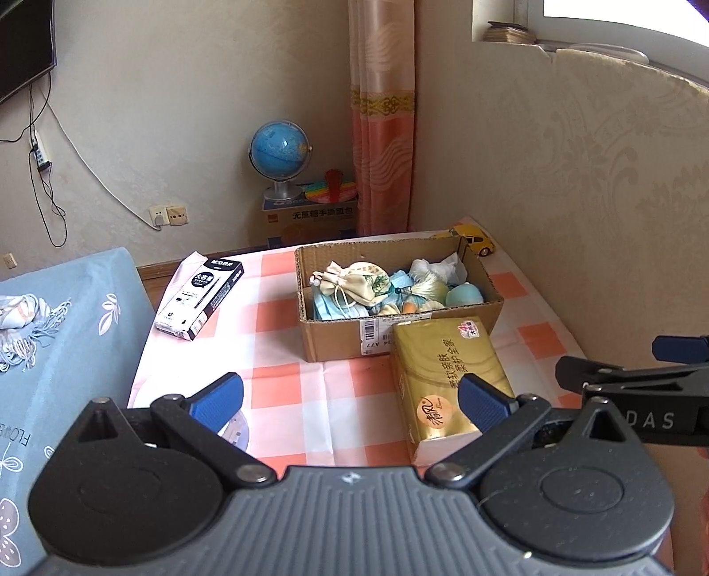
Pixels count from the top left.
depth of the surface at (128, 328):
75.3 cm
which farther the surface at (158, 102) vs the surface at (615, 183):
The surface at (158, 102)
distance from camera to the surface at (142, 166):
107.1 cm
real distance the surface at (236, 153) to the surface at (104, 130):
59.5 cm
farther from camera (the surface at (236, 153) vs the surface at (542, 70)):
The surface at (236, 153)
